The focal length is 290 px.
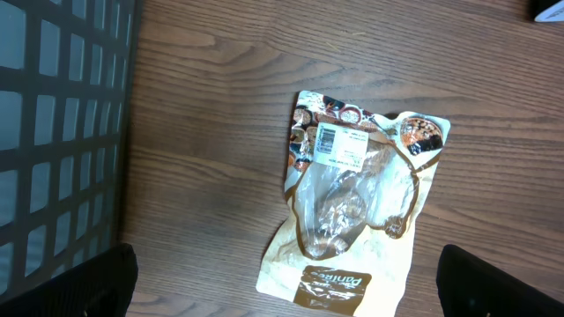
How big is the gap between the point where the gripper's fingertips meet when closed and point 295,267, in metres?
0.22

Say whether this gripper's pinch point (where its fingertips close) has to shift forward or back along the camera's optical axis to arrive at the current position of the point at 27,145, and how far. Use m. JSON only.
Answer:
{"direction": "forward", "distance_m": 0.049}

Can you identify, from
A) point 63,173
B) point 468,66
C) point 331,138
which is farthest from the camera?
point 468,66

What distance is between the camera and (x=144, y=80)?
11.23 inches

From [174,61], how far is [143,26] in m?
0.04

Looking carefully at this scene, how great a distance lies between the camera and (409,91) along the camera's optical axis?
0.30 metres

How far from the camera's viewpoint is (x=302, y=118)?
290mm

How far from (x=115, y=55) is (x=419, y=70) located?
28.7 centimetres

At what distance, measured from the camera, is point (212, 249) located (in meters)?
0.31

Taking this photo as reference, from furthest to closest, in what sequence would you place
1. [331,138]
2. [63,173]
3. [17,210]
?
1. [331,138]
2. [63,173]
3. [17,210]

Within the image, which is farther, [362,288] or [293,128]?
[362,288]

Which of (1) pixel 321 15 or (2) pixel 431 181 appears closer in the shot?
(1) pixel 321 15

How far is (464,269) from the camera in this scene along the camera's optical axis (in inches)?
3.03

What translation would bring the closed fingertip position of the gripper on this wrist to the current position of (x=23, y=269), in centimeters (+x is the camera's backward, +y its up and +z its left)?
(-5.9, -2.6, 14.1)

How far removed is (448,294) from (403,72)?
0.26 meters

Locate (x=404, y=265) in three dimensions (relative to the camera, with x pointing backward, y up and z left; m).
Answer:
(-0.315, -0.117, -0.134)

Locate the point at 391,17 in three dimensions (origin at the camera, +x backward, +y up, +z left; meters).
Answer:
(-0.288, 0.145, -0.110)

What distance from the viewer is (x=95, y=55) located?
0.20m

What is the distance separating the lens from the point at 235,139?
297 mm

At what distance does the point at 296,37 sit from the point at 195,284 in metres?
0.29

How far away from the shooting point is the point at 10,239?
141mm

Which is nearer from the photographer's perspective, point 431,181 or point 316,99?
point 316,99

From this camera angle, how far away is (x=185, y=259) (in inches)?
12.34

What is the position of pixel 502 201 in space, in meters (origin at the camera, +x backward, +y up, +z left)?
(-0.321, -0.047, -0.248)

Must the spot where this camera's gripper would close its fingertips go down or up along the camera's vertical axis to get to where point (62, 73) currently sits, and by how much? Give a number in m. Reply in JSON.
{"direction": "up", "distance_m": 0.084}

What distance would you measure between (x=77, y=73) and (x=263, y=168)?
0.18m

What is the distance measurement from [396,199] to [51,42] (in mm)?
297
